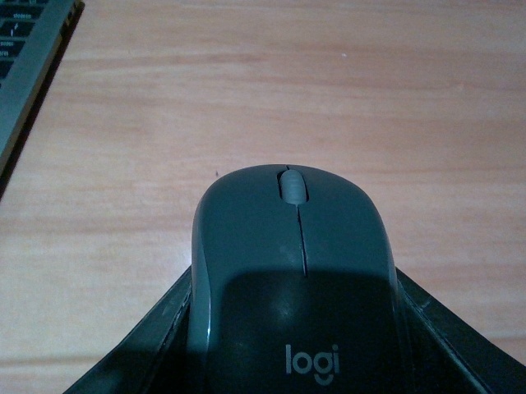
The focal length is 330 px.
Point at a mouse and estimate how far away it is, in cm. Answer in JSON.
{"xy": [297, 308], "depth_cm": 7.1}
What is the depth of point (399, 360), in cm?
7.2
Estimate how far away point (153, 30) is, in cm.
20.2
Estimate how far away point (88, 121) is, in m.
0.16
